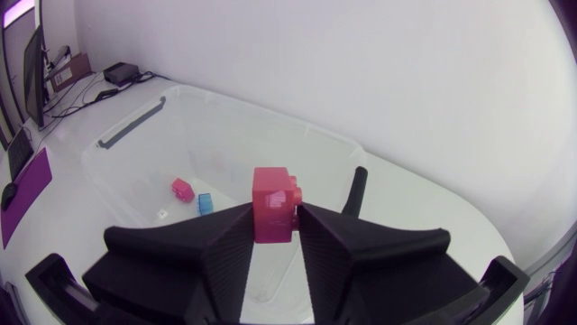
(1) What's the distance from my viewpoint to the pink brick @ <183, 189>? I need it in inches. Digits only.
Solution: 12.2
(2) What's the distance from my viewpoint to the blue brick @ <205, 203>? I need it in inches. Digits only.
Solution: 11.7
(3) What's the distance from my viewpoint to the spot at <220, 112>? I need it in inches. Digits only.
Solution: 10.2
(4) What's the distance from my viewpoint to the red brick @ <274, 207>? I need it in inches. Digits only.
Solution: 3.9
(5) What's the distance from my viewpoint to the dark clip @ <355, 191>? I need it in inches. Digits only.
Solution: 6.1
(6) What's the distance from my viewpoint to the spot at <117, 181>? I need it in inches. Digits only.
Solution: 8.4
(7) depth of the spot at <425, 171>
I need it in inches. Digits only.
Solution: 17.1
(8) What's the depth to the spot at <241, 120>? I need it in inches. Digits only.
Solution: 10.0
